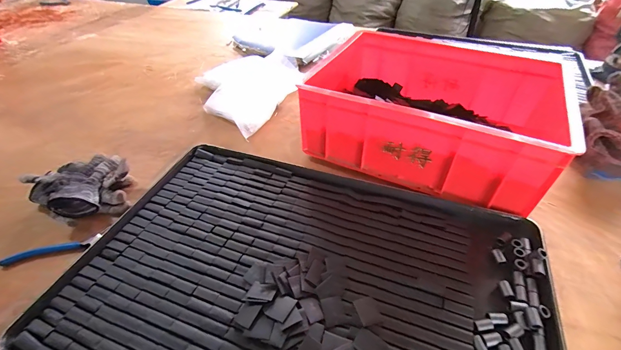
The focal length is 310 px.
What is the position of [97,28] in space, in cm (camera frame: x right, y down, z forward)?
(-81.7, -56.0, 118.9)

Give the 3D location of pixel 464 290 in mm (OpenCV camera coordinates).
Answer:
(193, 144, 388)

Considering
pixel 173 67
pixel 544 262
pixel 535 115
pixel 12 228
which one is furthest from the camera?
pixel 173 67

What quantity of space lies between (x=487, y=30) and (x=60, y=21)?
2335mm

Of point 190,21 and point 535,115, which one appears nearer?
point 535,115

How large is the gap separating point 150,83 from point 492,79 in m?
0.832

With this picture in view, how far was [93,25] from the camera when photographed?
1.205 meters

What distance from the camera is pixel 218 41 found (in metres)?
1.074

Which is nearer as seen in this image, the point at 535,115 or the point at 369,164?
the point at 369,164

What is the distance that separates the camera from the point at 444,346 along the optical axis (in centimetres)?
34.4

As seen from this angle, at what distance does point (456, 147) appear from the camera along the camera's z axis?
0.450m

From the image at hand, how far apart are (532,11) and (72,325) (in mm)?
2418

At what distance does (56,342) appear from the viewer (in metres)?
0.354

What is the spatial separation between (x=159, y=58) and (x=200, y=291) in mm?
838

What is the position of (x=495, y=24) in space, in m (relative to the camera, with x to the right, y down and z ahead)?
(1.195, -0.970, 2.004)

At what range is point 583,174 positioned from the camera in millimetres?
549

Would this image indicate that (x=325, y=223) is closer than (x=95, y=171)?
Yes

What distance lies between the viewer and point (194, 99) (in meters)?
0.775

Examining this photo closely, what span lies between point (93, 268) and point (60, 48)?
3.306 feet

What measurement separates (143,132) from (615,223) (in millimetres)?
890

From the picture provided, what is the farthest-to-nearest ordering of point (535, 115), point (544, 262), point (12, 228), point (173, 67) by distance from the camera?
1. point (173, 67)
2. point (535, 115)
3. point (12, 228)
4. point (544, 262)

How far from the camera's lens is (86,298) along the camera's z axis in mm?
393

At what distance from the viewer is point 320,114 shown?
532 millimetres
